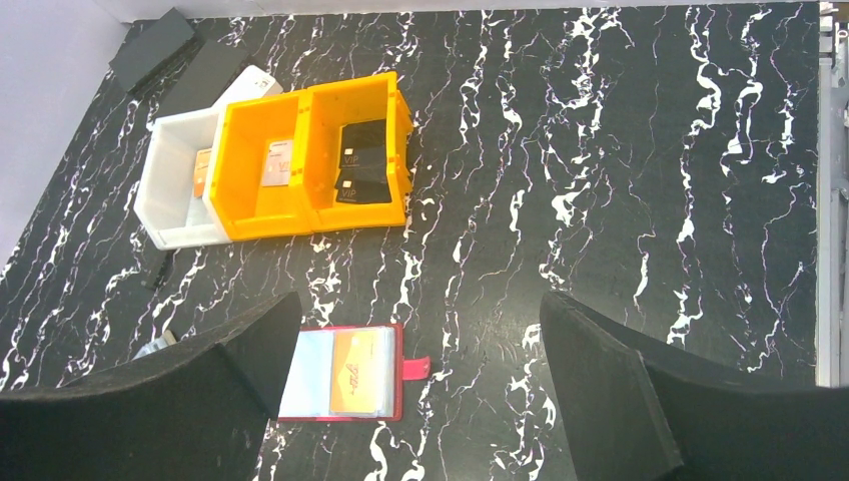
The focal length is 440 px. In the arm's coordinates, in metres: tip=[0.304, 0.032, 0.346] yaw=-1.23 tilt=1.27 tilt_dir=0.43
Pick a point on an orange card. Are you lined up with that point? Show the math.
Orange card: pixel (356, 374)
Where the gripper would land if it went straight down: (508, 380)
Offset right in the picture ≈ -0.161 m
Offset up in the picture ≈ 0.010 m
Picture right, in the arm's axes = (cos(yaw), sin(yaw)) = (cos(-1.23), sin(-1.23)) = (0.334, -0.942)
Picture up, in the arm's axes = (-sin(yaw), cos(yaw)) = (0.942, 0.334)
Move = offset right × picture right + offset up × picture up = -0.161 × (0.334, -0.942) + 0.010 × (0.942, 0.334) = (-0.044, 0.155) m
Target = tip + move = (0.304, 0.032) + (-0.044, 0.155) = (0.260, 0.187) m
Distance to move = √((-0.044)² + 0.155²) = 0.161 m
Lined up (within 0.02 m)? 0.161 ≥ 0.02, so no
